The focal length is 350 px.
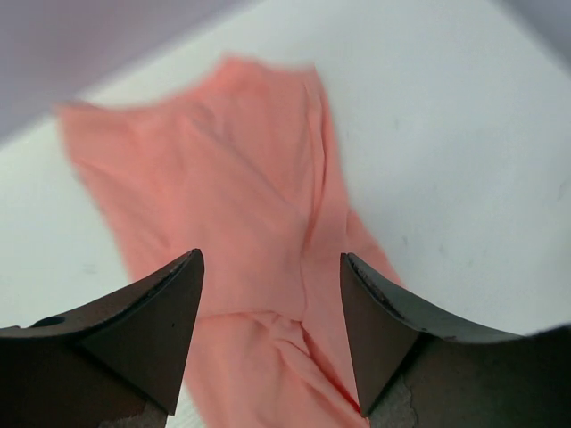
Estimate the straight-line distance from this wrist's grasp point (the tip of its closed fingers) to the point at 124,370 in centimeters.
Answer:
7.9

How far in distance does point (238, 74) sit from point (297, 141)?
3.54 inches

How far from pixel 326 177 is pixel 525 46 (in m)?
0.283

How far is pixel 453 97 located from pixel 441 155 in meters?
0.069

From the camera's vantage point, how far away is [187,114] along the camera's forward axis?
0.311m

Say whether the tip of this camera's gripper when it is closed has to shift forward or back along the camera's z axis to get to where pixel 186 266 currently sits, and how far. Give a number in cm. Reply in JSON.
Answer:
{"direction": "back", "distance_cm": 2.6}

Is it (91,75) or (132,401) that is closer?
(132,401)

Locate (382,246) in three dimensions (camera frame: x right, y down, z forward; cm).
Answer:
(8.9, 2.8, 31.8)

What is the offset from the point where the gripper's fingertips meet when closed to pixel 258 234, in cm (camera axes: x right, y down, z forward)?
(-1.6, -0.3, 14.6)

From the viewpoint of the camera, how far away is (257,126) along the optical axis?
1.052ft

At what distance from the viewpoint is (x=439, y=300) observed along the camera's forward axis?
31.0 centimetres

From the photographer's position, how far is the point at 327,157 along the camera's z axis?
321 millimetres

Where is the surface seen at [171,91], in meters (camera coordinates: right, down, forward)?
(-0.108, -0.120, 0.334)

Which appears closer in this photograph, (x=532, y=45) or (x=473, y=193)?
(x=473, y=193)

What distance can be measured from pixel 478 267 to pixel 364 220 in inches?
4.49

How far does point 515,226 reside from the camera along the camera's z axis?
33.2 cm

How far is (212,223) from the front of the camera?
0.962 feet

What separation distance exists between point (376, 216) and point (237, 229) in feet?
0.421

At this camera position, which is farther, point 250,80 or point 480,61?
point 480,61

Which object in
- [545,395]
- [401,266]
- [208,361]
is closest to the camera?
[545,395]

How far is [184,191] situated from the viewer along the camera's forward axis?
0.298 m

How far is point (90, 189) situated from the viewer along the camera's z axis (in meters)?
0.302

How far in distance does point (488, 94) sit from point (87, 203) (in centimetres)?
40.8

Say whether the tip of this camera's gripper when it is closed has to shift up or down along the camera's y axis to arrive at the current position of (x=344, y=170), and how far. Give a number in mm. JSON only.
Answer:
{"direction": "up", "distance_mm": 61}

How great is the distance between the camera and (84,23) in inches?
10.66

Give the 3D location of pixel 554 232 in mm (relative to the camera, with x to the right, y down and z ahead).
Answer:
(261, 15, 334)

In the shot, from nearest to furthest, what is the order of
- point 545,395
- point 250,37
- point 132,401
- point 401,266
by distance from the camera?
point 545,395 → point 132,401 → point 401,266 → point 250,37
